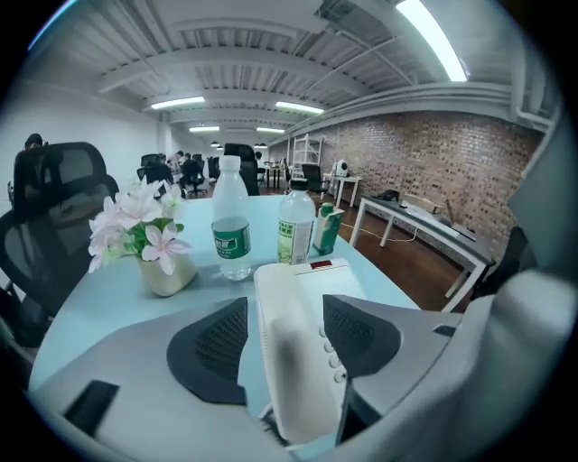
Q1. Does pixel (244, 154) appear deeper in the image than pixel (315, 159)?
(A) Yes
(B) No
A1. (B) No

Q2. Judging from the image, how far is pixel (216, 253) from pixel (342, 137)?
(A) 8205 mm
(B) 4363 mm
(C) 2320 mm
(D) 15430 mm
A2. (B) 4363 mm

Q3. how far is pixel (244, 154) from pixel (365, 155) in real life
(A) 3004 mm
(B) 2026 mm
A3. (A) 3004 mm

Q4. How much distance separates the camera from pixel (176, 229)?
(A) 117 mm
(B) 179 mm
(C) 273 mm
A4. (B) 179 mm

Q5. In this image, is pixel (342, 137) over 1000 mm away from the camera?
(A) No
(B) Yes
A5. (B) Yes

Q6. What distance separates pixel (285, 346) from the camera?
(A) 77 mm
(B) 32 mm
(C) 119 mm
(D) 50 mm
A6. (C) 119 mm

